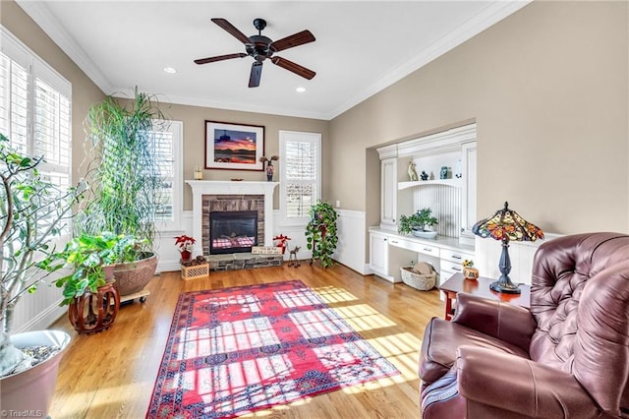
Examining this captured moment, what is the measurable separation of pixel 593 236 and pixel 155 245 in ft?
17.3

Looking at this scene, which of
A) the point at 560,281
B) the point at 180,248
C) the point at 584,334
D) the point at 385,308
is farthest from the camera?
the point at 180,248

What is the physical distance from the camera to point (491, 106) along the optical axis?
8.77ft

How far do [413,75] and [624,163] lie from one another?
2.30 metres

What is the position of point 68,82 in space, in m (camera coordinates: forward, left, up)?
(3.17, 2.69, 1.39)

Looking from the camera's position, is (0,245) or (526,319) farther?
(526,319)

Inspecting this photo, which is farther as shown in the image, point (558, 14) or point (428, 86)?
point (428, 86)

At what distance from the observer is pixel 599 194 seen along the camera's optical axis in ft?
6.45

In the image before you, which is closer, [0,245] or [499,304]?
[0,245]

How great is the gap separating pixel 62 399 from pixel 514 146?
3.79m

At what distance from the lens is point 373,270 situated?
182 inches

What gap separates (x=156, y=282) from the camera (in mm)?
4262

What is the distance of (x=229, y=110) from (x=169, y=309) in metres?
3.45

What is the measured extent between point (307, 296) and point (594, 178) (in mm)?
2947

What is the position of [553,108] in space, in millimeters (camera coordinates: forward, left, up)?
(2209, -1824, 768)

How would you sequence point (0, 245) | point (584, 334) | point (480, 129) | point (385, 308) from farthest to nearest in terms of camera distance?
point (385, 308) > point (480, 129) > point (0, 245) > point (584, 334)

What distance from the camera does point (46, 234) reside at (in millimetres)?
1562

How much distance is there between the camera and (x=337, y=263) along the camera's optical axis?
548 cm

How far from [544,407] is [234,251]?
4.89 meters

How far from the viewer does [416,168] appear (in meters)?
4.41

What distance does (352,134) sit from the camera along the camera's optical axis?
5.02 m

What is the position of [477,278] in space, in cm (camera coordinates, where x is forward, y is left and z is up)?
(247, -139, -59)

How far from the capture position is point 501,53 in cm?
256
